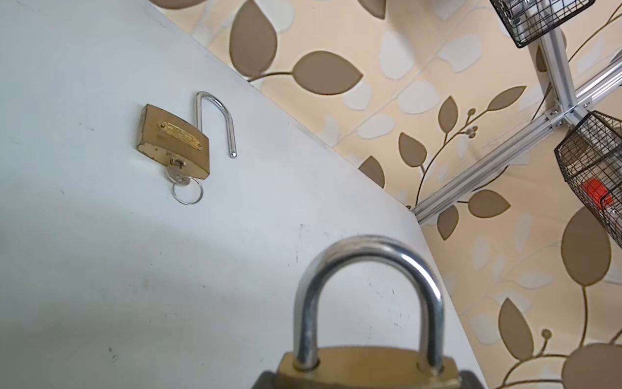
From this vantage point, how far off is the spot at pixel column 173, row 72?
38.5 centimeters.
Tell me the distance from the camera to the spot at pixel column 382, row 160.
69.4 centimeters.
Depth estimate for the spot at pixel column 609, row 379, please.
44.6 centimeters.
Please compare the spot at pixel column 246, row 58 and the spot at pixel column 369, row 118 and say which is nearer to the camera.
The spot at pixel column 246, row 58.
